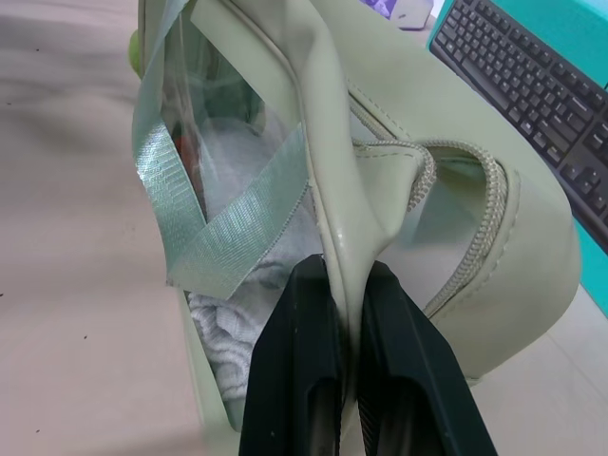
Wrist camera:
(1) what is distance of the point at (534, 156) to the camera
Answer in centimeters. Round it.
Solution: Approximately 9 cm
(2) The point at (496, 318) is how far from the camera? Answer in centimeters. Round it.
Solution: Approximately 9 cm
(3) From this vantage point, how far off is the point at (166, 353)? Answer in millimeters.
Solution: Approximately 206 mm
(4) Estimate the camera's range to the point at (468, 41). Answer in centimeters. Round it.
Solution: Approximately 44 cm
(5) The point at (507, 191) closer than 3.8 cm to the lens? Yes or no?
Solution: No
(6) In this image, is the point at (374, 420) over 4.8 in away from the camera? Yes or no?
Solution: No
